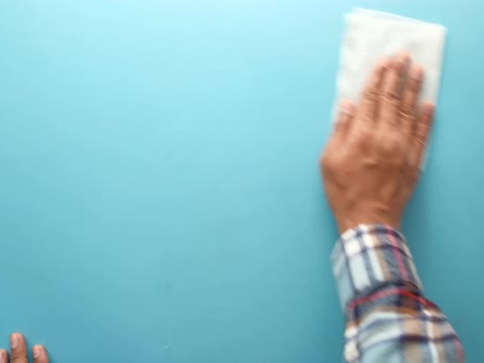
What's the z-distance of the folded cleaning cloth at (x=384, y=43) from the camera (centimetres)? Approx. 65.3 cm.
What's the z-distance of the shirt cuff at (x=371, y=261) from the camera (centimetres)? Approx. 60.9 cm.
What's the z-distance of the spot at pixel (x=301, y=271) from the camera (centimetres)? Approx. 66.8 cm.
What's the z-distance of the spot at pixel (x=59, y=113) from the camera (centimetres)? Approx. 66.2 cm.
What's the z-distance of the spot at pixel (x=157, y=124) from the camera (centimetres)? Approx. 66.2 cm.
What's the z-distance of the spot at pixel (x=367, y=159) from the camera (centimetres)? Approx. 65.0 cm.
